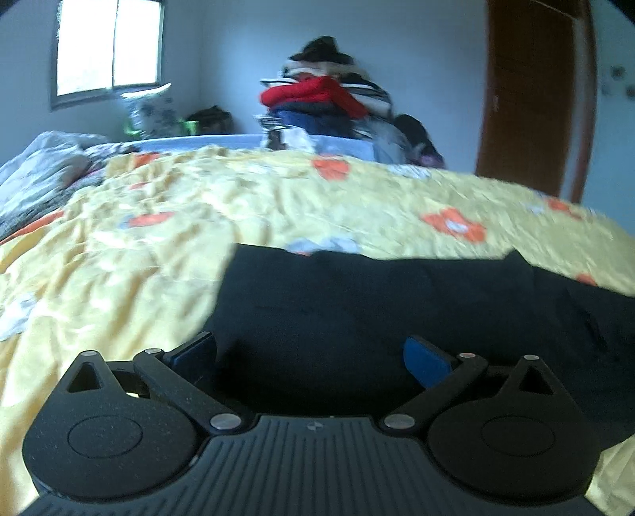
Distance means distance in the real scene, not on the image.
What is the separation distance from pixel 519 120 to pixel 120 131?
3134 millimetres

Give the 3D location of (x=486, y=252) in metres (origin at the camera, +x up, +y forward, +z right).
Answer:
(0.018, 0.315, 0.209)

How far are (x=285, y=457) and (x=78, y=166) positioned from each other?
1.056 metres

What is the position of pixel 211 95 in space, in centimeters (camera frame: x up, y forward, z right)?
(168.5, 243.3, -101.4)

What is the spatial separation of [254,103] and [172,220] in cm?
253.4

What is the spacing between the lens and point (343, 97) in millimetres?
1669

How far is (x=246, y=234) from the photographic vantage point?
0.323m

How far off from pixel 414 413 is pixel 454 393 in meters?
0.017

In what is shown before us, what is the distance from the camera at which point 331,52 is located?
168.9 centimetres

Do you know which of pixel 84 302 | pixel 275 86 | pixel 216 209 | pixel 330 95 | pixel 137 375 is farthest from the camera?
pixel 275 86

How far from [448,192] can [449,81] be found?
6.874ft

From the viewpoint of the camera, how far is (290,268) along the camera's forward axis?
0.735ft

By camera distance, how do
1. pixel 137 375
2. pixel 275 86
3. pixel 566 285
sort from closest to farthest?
pixel 137 375
pixel 566 285
pixel 275 86

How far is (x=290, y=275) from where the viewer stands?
0.218 meters

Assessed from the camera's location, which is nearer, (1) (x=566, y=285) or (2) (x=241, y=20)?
(1) (x=566, y=285)

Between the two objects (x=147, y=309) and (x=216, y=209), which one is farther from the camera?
(x=216, y=209)

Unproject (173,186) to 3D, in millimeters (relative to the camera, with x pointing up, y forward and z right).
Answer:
(143, 472, -251)

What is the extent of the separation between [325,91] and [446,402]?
1863 mm

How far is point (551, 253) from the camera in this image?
0.320 meters

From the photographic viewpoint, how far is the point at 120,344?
0.172 m

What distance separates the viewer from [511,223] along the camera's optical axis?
0.397 m

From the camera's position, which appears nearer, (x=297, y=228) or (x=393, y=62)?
(x=297, y=228)

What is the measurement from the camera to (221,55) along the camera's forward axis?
219.7cm
